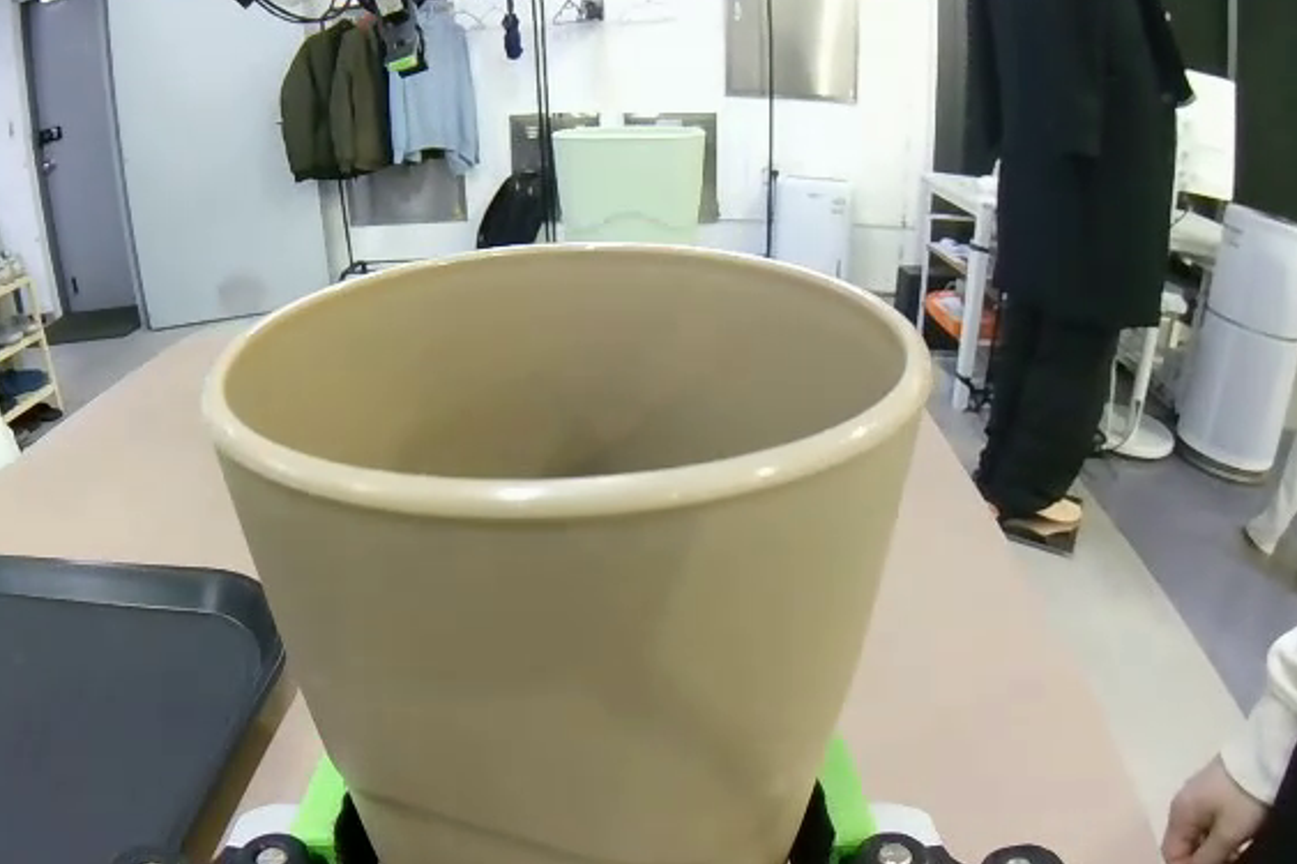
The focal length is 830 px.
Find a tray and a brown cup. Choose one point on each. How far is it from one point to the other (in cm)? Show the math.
Tray: pixel (42, 717), depth ≈ 26.0 cm
Brown cup: pixel (583, 595), depth ≈ 6.5 cm
Gap across the image ≈ 21.1 cm
Depth gap = 26.0 - 6.5 = 19.5 cm
Distance = √(gap across the image² + depth gap²) = √(21.1² + 19.5²) = 28.7 cm
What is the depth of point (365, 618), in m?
0.071
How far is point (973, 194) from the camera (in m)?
2.487
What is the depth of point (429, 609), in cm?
6.7
